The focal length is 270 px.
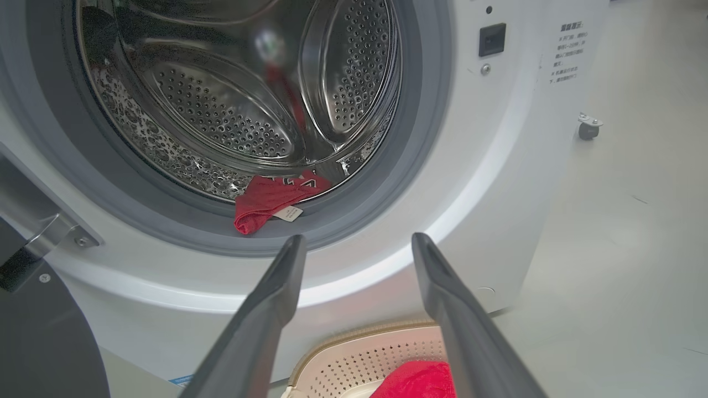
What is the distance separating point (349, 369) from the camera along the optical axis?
394mm

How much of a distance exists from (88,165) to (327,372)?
36.9 centimetres

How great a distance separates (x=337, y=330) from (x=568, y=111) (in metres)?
0.34

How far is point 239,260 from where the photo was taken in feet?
0.90

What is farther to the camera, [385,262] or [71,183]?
[385,262]

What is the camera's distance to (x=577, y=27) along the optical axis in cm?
18.4

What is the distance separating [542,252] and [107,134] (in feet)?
2.63

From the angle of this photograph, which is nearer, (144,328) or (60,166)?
(60,166)

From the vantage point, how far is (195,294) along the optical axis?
289 mm

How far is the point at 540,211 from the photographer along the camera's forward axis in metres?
0.30

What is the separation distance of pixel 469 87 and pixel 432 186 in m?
0.09

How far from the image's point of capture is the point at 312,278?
31.9 centimetres

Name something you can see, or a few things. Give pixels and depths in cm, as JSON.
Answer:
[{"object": "grey seal", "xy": [354, 227], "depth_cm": 28.0}]

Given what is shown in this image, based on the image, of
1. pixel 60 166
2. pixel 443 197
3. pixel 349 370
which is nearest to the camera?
pixel 60 166

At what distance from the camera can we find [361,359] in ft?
1.26

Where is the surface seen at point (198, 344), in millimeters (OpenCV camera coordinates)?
(-195, 166, 330)

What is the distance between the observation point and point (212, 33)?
415 millimetres

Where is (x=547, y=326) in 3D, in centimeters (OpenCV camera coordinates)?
(37.1, 22.3, 50.8)
